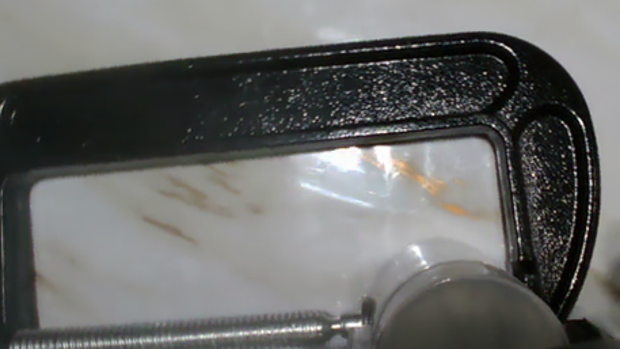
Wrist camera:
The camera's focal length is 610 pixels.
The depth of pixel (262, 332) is 274mm.
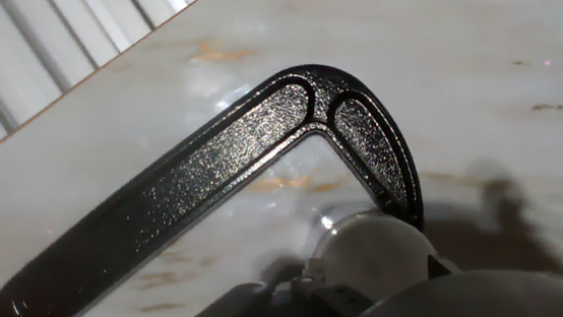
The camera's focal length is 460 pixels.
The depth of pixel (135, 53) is 314mm.
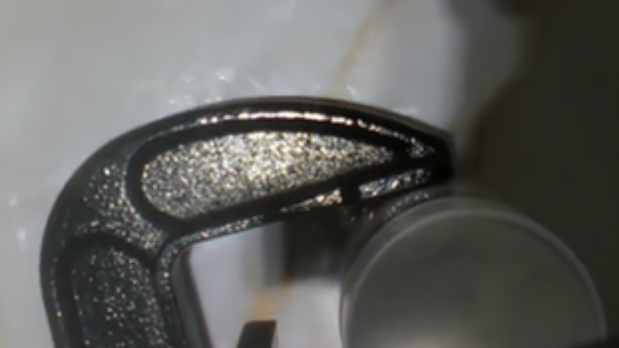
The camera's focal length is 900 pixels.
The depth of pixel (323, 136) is 285mm.
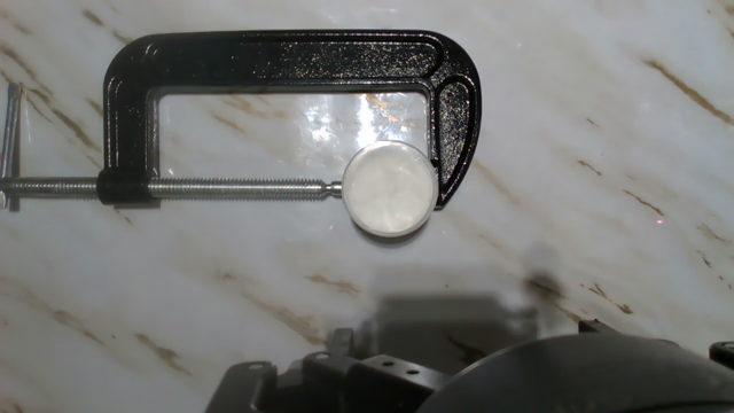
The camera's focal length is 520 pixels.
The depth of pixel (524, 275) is 427mm.
